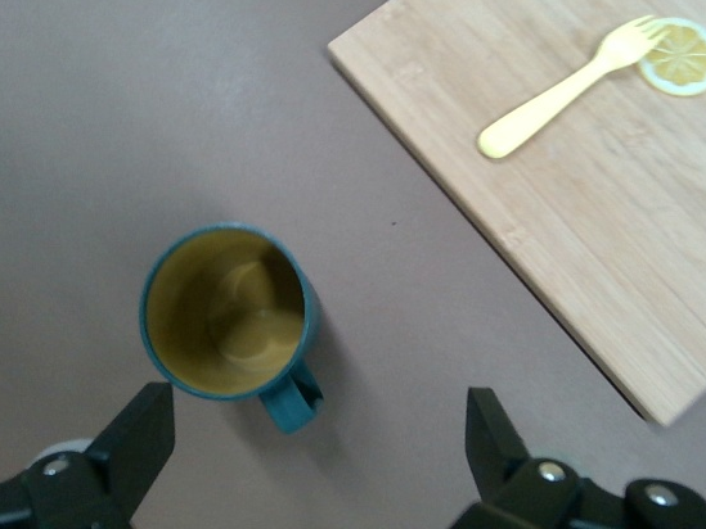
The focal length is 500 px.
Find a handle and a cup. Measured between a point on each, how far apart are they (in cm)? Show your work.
Handle: pixel (292, 401), depth ≈ 23.8 cm
Cup: pixel (229, 307), depth ≈ 32.9 cm
Difference in the image plane ≈ 6.0 cm
Depth difference = 32.9 - 23.8 = 9.1 cm
Total distance = √(difference in the image plane² + depth difference²) = √(6.0² + 9.1²) = 10.9 cm
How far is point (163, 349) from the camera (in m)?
0.245
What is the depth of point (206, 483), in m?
0.306
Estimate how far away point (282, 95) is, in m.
0.361
